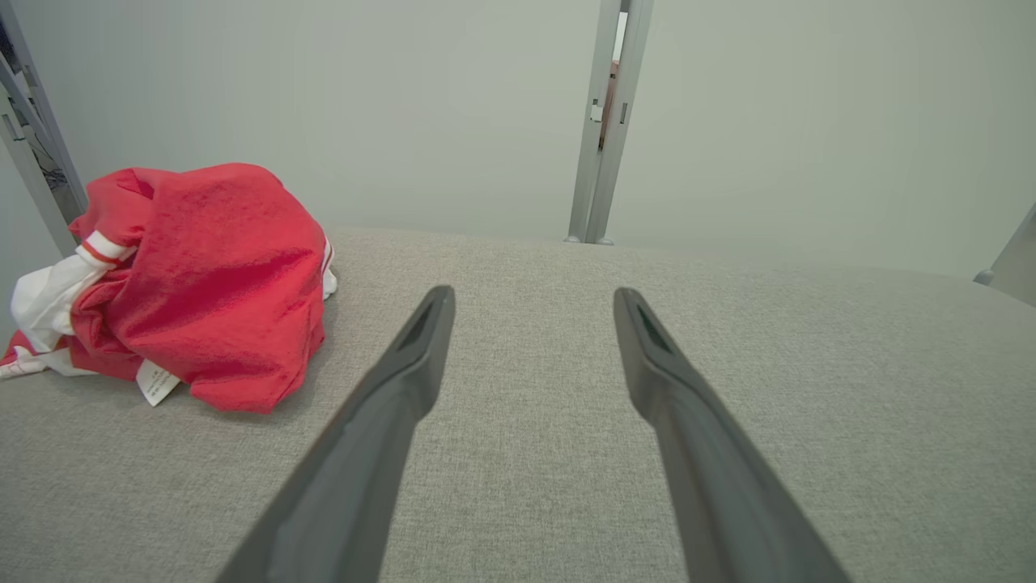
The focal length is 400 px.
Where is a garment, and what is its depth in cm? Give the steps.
Location: (202, 275)
Endpoints: (156, 405), (193, 170)
Apparent span = √((193 − 156)² + (405 − 170)²) = 238 px
True span ≈ 14.6 cm
Distance = focal length × true span ÷ apparent span = 400 × 14.6 ÷ 238 = 24.5 cm
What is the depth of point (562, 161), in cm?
73.5
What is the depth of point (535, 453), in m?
0.225
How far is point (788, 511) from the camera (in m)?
0.054
